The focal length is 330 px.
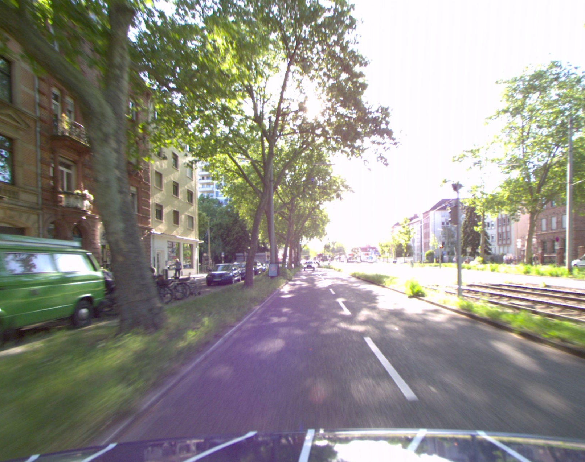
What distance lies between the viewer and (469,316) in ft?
26.6

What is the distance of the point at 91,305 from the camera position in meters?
8.17

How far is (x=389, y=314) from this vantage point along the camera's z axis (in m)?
9.55

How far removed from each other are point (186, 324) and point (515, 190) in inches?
1480

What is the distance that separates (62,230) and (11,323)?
15010 millimetres

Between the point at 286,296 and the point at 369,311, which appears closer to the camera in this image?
the point at 369,311

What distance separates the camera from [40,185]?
17.5 metres

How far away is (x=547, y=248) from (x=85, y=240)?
212 ft

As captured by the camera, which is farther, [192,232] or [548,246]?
[548,246]

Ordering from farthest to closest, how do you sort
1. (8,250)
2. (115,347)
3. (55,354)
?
(8,250), (115,347), (55,354)

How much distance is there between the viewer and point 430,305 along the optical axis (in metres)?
10.3

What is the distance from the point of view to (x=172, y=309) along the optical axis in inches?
405

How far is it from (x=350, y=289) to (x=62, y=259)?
13630mm

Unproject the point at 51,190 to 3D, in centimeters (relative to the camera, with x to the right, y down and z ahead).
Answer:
(-1235, -197, 1815)

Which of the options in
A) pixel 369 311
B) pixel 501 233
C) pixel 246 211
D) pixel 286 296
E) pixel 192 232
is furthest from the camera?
pixel 501 233

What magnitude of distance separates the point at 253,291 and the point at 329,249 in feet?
204

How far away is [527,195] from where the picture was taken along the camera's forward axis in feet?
112

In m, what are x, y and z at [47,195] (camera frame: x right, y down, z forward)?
(-12.28, -1.68, 17.78)

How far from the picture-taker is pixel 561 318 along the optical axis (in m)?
8.53

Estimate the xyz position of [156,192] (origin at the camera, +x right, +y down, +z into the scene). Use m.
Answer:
(-11.70, -3.20, 30.11)

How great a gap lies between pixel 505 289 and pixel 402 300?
325 inches

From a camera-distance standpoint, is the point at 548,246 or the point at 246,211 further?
the point at 548,246

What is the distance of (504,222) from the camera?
73.4 m
